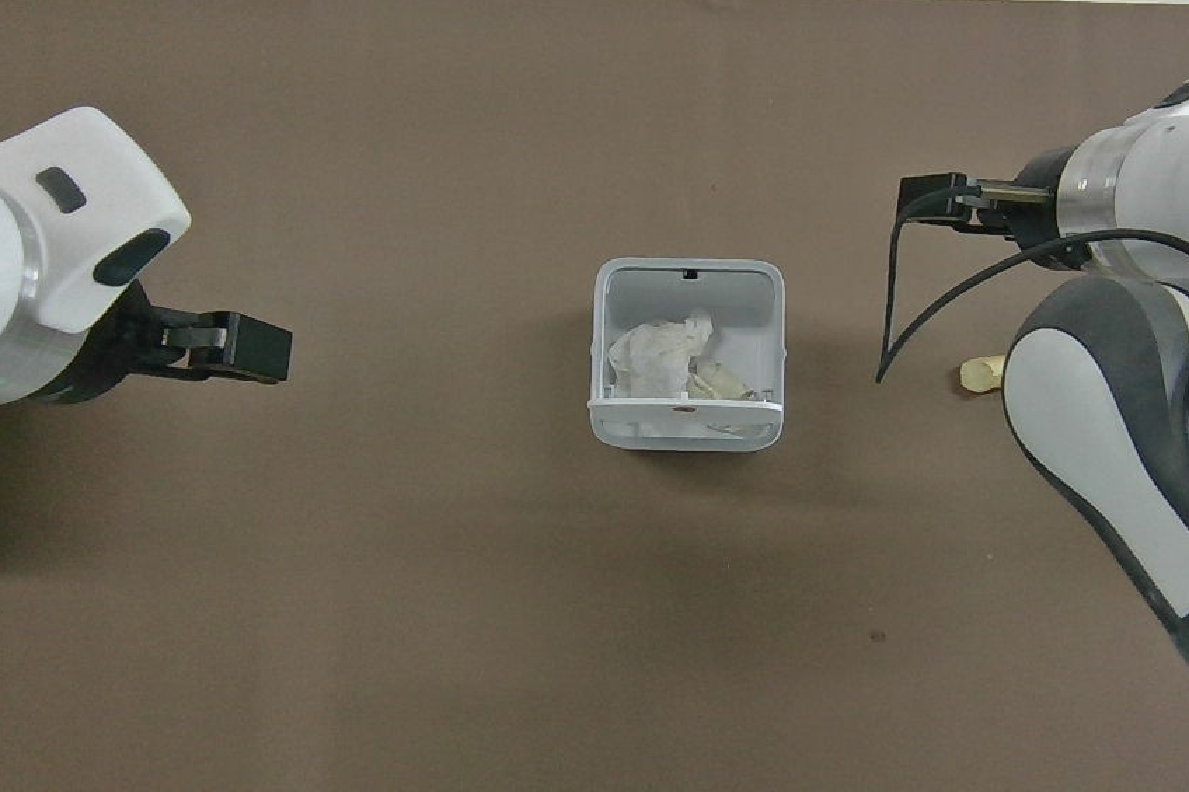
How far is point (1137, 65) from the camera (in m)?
0.927
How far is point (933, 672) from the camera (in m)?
0.849
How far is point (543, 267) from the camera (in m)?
0.893
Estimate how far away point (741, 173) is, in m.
0.903
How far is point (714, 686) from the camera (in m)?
0.847
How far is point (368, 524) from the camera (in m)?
0.857
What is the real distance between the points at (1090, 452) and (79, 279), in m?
0.422
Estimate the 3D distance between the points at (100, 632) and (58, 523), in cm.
10.5
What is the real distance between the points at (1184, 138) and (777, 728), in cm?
59.0
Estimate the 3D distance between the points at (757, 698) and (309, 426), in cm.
46.7
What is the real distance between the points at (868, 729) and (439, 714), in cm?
37.4
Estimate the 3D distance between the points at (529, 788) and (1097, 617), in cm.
51.9
